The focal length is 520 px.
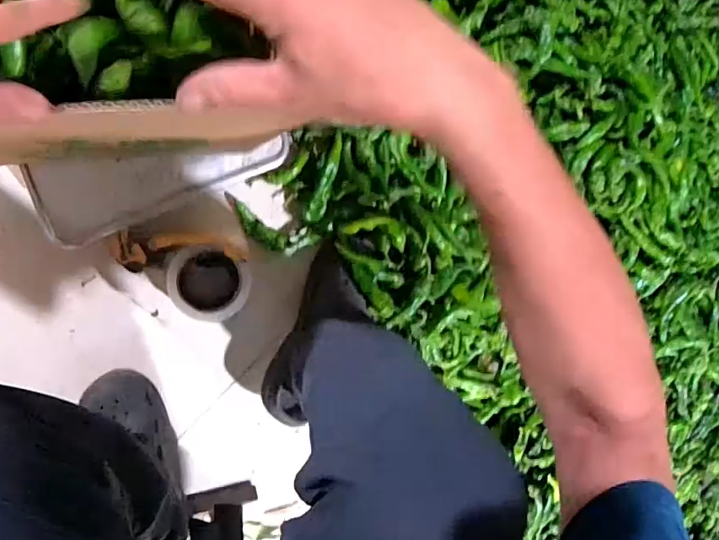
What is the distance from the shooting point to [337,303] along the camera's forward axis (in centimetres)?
67.1

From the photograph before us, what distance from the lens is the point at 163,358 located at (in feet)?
2.093

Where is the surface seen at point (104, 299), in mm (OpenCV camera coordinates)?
(-322, 35, 600)

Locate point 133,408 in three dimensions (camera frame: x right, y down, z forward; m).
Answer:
(-0.283, 0.175, 0.593)

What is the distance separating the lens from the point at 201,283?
60.4 cm

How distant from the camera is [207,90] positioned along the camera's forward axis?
234 mm

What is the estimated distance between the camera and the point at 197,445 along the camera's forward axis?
673mm

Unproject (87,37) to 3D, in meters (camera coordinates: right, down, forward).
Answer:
(-0.137, -0.130, 0.230)

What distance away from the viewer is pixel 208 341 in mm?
658

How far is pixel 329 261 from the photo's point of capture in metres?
0.688

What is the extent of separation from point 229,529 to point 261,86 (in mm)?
414

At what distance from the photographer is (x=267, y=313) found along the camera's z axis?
679 millimetres

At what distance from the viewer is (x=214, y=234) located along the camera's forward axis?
602 millimetres
